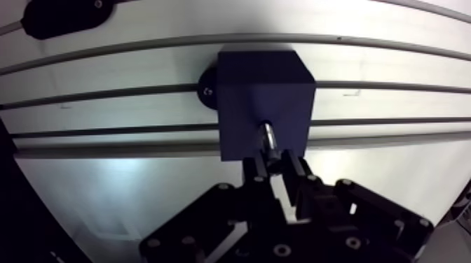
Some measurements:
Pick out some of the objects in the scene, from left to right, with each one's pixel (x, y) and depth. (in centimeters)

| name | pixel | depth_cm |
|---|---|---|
| black plastic part | [42, 19] | 20.1 |
| black plastic part | [207, 91] | 25.9 |
| black plastic part | [254, 88] | 19.2 |

